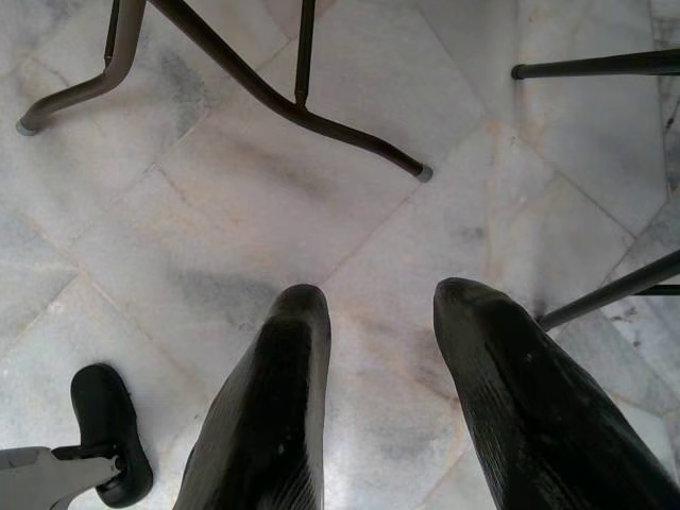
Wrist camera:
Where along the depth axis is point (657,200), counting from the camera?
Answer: 72.1 cm
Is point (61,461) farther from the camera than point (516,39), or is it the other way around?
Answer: Point (516,39)
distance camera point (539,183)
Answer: 70.4 cm
